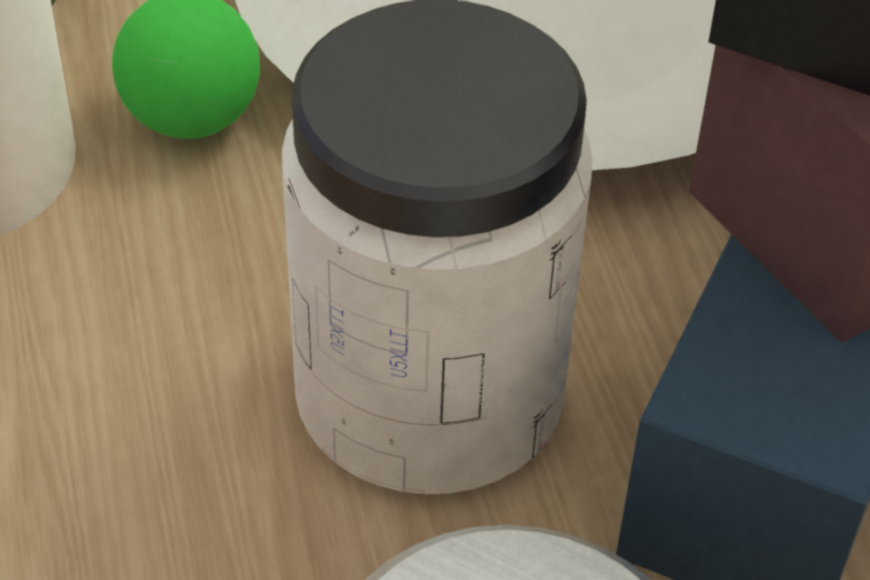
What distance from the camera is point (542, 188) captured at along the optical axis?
0.39m

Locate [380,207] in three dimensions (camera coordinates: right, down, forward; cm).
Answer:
(-1.2, -1.7, 38.1)

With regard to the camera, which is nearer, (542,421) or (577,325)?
(542,421)

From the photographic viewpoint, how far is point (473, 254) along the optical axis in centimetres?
38.8

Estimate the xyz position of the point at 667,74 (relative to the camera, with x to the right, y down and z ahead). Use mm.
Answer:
(71, -66, 558)

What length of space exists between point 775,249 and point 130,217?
19.1 cm

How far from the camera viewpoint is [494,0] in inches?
22.80

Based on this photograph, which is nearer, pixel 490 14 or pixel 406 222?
pixel 406 222

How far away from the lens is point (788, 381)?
1.350ft

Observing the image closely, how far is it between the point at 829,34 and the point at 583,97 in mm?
54

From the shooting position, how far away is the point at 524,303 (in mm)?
405

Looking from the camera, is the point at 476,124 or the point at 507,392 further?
the point at 507,392

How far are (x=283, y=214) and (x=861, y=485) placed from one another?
0.646ft

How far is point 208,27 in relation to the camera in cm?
51.2

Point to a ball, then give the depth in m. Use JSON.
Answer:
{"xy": [186, 66], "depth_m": 0.509}

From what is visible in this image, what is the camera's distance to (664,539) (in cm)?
43.1

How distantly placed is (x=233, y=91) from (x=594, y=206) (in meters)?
0.11

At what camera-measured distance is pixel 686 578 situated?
0.44 meters
